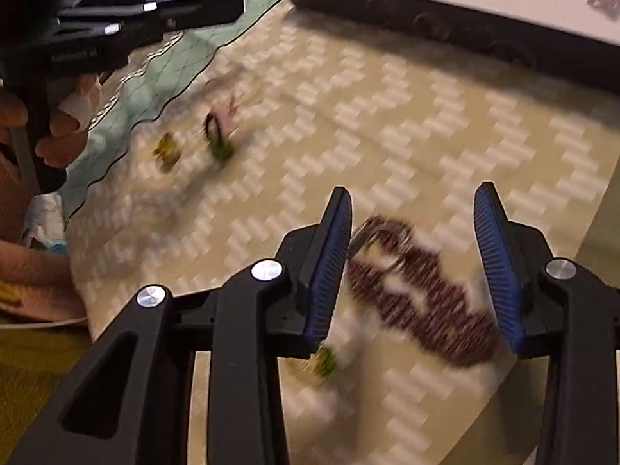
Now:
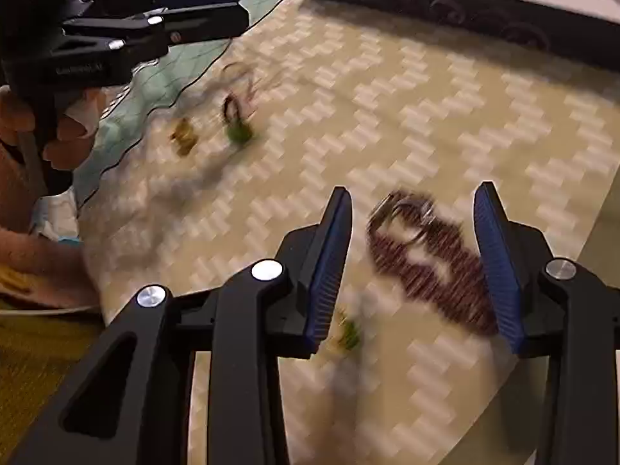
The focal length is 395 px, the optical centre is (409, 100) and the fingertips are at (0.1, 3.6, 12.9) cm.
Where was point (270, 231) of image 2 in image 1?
[249, 253]
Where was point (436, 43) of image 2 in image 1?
[420, 60]
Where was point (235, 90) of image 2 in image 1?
[217, 106]
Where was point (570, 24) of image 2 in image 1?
[558, 41]
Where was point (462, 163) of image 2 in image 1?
[442, 188]
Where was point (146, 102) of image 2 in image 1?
[131, 115]
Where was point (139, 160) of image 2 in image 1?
[123, 174]
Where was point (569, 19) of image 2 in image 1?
[556, 37]
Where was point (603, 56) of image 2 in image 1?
[592, 75]
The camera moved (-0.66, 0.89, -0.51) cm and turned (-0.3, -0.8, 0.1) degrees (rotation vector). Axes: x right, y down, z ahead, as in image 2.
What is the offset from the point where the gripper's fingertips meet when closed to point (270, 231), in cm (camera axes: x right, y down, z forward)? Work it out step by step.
In image 1: (249, 253)
Lens distortion: too large to triangulate
Depth by eye ≈ 16.6 cm
Right of the camera ≈ -6.3 cm
Down from the camera ≈ 6.0 cm
Offset = (right, down, depth) − fingertips = (-6.3, 6.0, 16.6) − (0.1, 3.6, 12.9) = (-6.4, 2.4, 3.7) cm
If I closed now, would that point be between the fingertips? no
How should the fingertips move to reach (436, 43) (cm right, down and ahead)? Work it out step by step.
In image 1: (420, 60)
Lens distortion: small
Corrected for the turn = (420, 60) rotated by (0.3, 0.8, -0.1) degrees = (425, 58)
Shift in y = 58 − 43 = 15 px
Pixels from centre = 58 − 100 = -42 px
Depth = (focal length × move down − pixels from centre × move ahead) ÷ shift = (395 × 0.89 − (-42) × (-0.51)) ÷ 15 = (351.55 − 21.42) ÷ 15 = 330.13 ÷ 15 = 22.0 cm
Right of the camera = (x − centre x) × depth ÷ focal length = (436 − 409) × 22.0 ÷ 395 = 1.5 cm
Down from the camera = (y − centre y) × depth ÷ focal length = (43 − 100) × 22.0 ÷ 395 = -3.2 cm
Offset = (right, down, depth) − fingertips = (1.5, -3.2, 22.0) − (0.1, 3.6, 12.9) = (1.4, -6.8, 9.1) cm
If I closed now, would that point be between the fingertips? no
